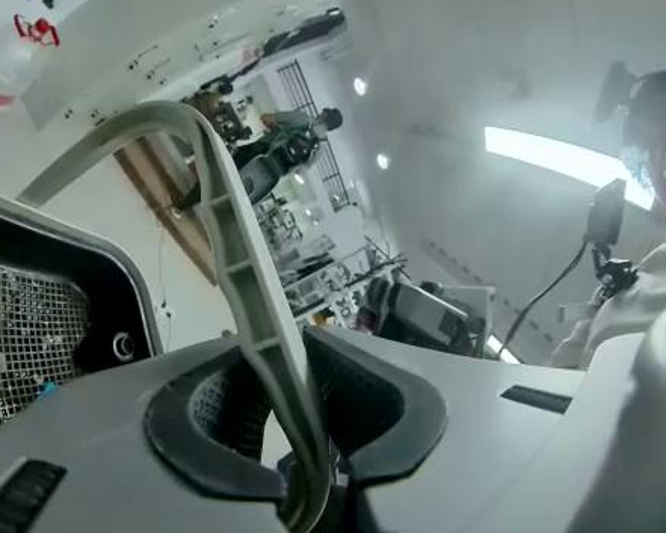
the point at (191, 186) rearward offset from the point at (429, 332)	1616 millimetres
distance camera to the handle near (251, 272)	85 millimetres
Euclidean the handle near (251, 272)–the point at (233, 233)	18 millimetres
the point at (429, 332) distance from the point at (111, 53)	1427 millimetres
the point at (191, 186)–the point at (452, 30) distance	2753 millimetres
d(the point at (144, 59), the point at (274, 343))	1408 millimetres
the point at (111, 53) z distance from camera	416 millimetres
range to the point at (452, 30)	1208 millimetres
